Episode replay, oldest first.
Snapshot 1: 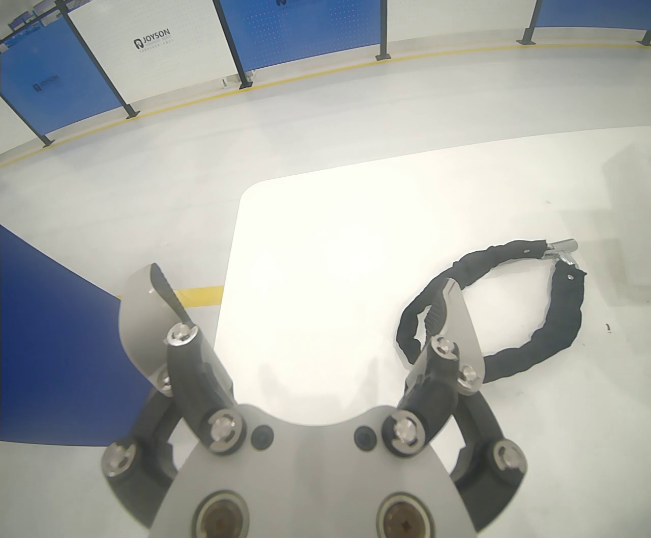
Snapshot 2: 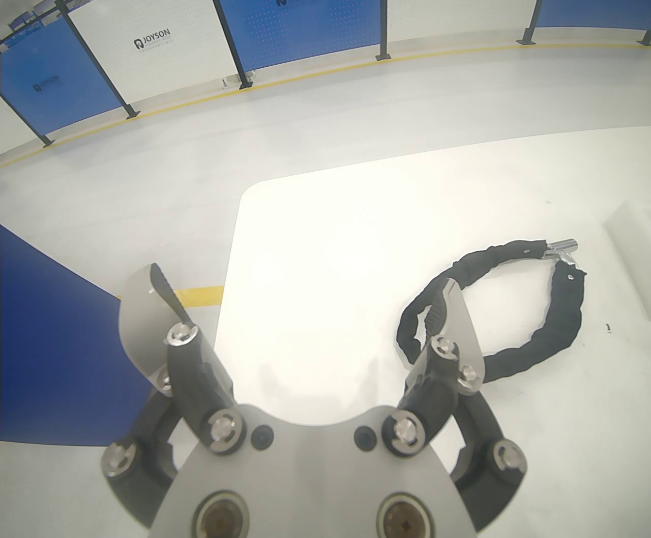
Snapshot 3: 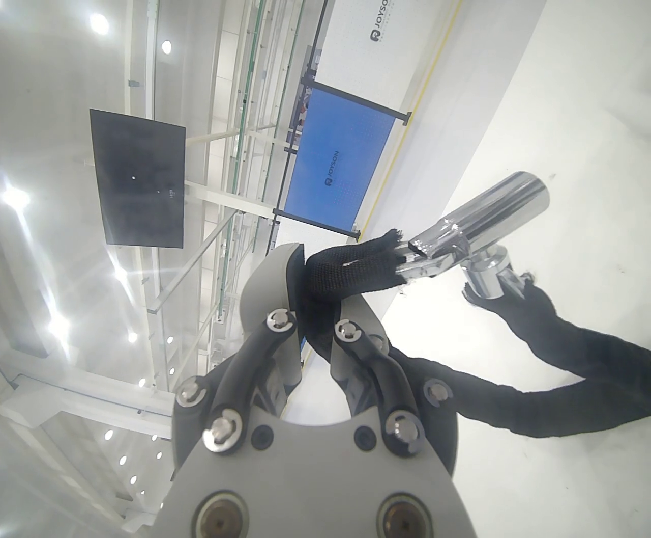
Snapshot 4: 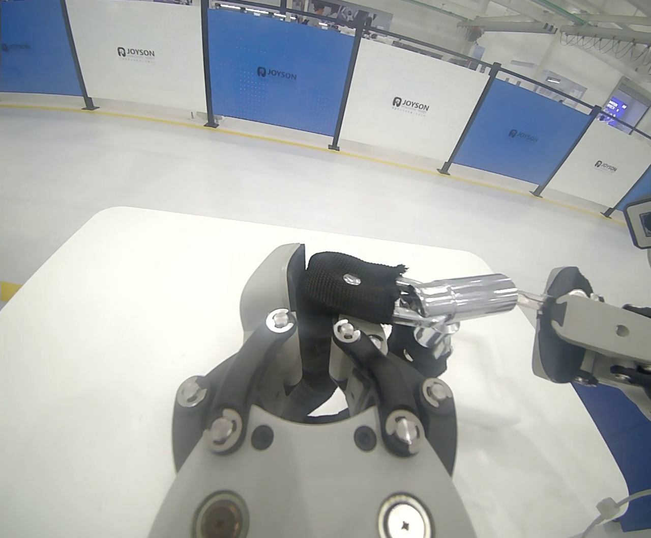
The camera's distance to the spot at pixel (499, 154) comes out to 2.948 metres.
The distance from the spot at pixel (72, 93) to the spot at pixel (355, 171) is 3.527 metres.
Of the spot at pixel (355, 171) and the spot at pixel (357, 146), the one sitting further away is the spot at pixel (357, 146).
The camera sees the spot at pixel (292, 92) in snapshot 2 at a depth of 2.351 metres.
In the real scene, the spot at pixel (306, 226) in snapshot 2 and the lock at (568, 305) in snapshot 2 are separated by 0.369 metres, point to point.
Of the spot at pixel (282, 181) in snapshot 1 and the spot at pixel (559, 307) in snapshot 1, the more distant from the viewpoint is the spot at pixel (282, 181) in snapshot 1.
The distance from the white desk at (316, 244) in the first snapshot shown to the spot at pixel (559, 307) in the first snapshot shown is 0.323 metres.
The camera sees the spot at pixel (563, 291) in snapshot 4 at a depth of 0.116 metres.
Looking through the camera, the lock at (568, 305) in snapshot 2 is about 0.264 metres away.
